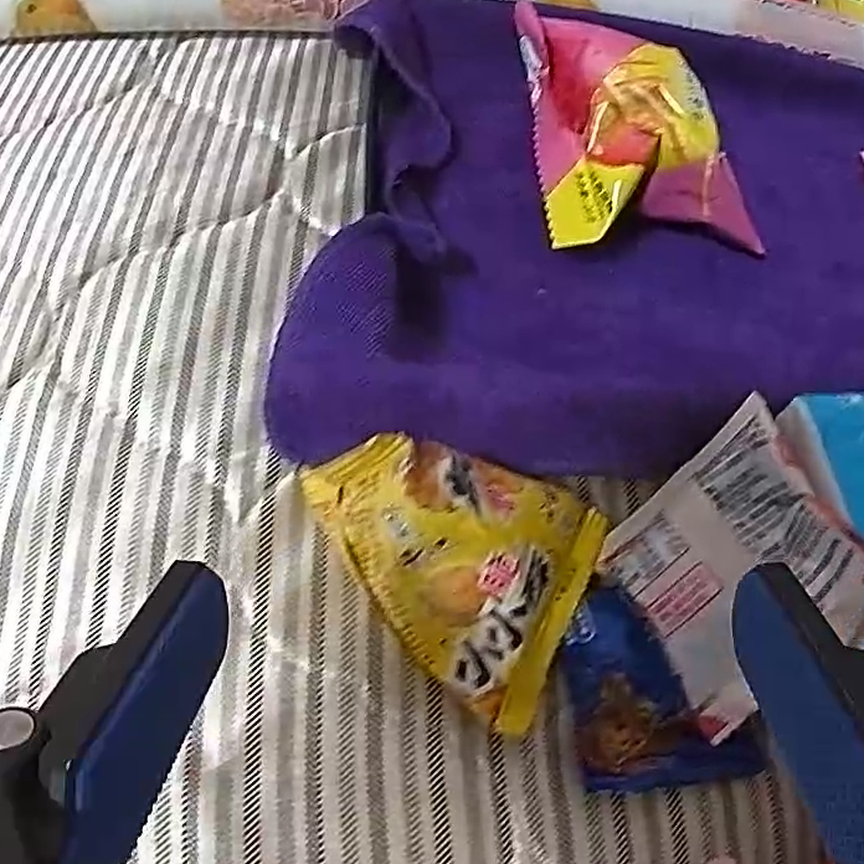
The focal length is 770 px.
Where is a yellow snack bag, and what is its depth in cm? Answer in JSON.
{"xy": [472, 564], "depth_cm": 17.2}
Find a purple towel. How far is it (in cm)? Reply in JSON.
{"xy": [621, 303], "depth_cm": 27.0}
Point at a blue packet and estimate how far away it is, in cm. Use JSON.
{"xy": [639, 706], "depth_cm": 18.5}
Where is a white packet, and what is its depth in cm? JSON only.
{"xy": [726, 539], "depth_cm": 18.3}
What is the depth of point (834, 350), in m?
0.28
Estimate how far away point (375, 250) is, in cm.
21.8
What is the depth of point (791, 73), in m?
0.35
